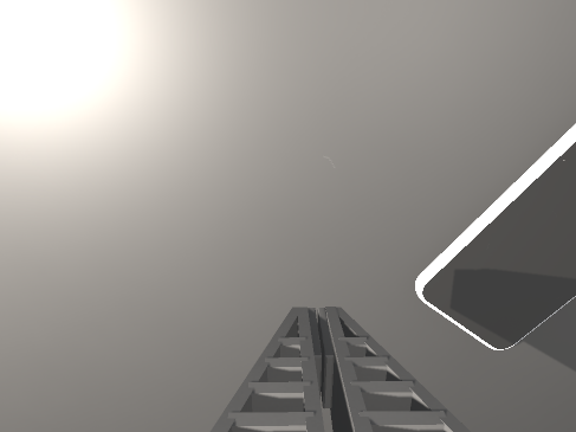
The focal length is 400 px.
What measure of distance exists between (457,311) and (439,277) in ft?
0.08

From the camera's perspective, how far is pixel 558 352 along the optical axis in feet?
0.77

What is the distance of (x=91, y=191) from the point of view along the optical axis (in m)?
0.19

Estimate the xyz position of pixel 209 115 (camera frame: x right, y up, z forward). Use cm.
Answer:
(-3.4, 4.4, 17.8)

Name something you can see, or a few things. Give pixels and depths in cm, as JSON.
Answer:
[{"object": "phone", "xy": [561, 218], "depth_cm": 19.0}]

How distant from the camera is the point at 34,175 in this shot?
0.614ft

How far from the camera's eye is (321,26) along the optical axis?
0.542 ft

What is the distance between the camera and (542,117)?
0.592ft

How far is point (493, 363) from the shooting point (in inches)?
9.30

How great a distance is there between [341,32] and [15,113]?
144 mm

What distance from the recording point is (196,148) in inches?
7.22

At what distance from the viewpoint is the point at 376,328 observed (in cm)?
22.5

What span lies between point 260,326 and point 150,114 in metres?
0.12

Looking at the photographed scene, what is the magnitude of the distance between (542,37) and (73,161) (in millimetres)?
209

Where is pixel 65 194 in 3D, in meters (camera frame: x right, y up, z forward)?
(-0.106, 0.010, 0.191)
